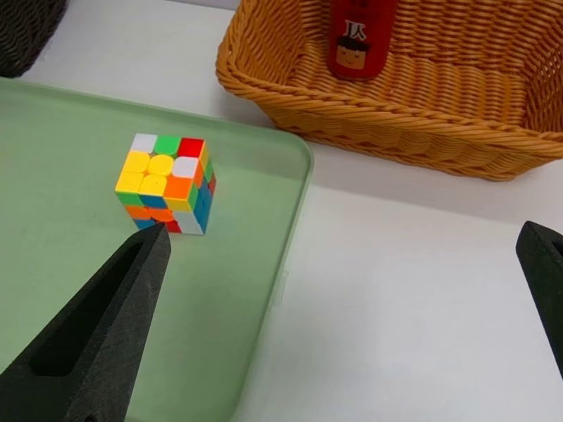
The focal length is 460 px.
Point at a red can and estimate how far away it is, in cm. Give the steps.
Pixel: (356, 64)
Edges: (329, 36), (390, 41)
Size in the image = sqrt((390 - 329)^2 + (41 - 36)^2) = 61 px
True size: about 5.4 cm
Distance from the camera = focal length * true size / size in the image = 460 * 5.4 / 61 = 40.7 cm
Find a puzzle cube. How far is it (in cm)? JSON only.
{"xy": [165, 189], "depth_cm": 32.9}
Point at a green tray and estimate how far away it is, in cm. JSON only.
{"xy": [27, 227], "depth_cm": 38.0}
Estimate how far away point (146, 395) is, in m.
0.32
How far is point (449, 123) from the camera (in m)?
0.32
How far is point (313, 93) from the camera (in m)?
0.33
